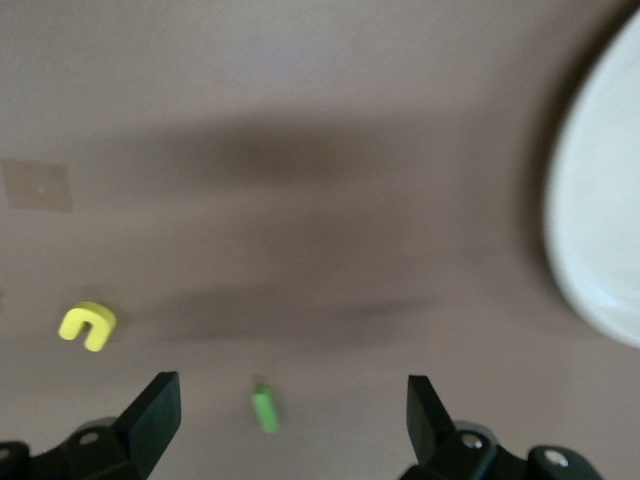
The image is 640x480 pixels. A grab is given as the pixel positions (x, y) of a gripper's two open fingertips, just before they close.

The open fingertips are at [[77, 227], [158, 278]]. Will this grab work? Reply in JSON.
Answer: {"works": false, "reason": "misses"}

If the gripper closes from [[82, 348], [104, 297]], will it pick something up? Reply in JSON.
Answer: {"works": true}

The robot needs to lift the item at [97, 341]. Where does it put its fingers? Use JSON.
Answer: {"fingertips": [[51, 302], [130, 342]]}

